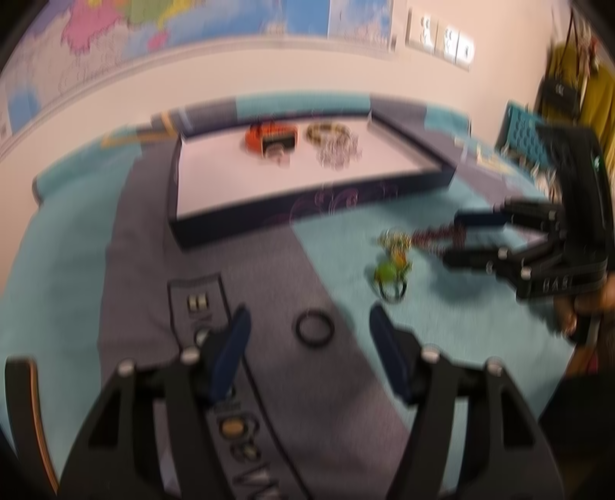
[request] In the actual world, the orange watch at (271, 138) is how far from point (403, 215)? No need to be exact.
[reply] approx. 7 inches
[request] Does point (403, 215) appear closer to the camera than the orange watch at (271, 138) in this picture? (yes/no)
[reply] yes
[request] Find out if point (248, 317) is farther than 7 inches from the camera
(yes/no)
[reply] no
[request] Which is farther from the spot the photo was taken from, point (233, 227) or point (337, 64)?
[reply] point (337, 64)
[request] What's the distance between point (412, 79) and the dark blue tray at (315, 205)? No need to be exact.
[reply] approx. 18 inches
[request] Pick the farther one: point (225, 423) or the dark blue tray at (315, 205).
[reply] the dark blue tray at (315, 205)
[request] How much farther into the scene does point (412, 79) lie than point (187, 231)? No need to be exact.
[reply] approx. 9 inches
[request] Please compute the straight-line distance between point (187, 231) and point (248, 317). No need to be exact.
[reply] approx. 3 inches
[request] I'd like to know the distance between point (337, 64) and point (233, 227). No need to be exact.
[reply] approx. 15 inches
